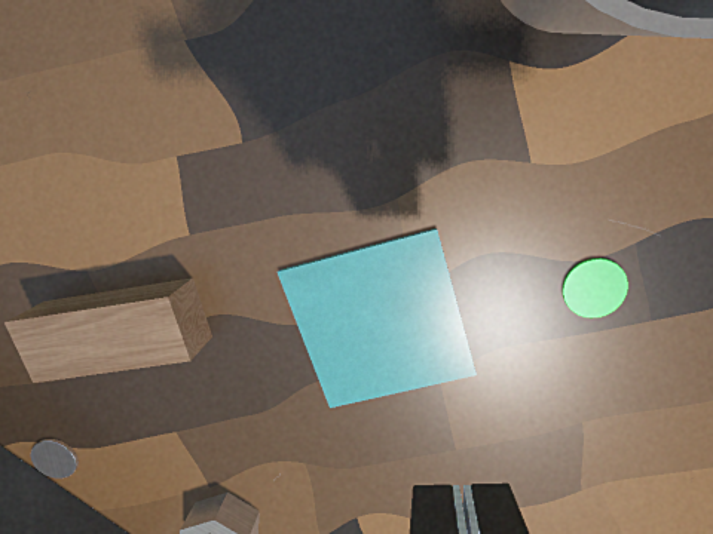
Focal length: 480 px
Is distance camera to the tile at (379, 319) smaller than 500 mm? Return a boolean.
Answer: true
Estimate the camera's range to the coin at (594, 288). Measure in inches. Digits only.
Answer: 7.2
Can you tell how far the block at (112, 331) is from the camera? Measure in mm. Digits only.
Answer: 195
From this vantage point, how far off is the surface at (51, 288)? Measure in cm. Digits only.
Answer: 21.7
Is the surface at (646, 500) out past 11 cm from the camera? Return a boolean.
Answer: true
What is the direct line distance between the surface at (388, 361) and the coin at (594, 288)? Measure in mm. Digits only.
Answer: 90
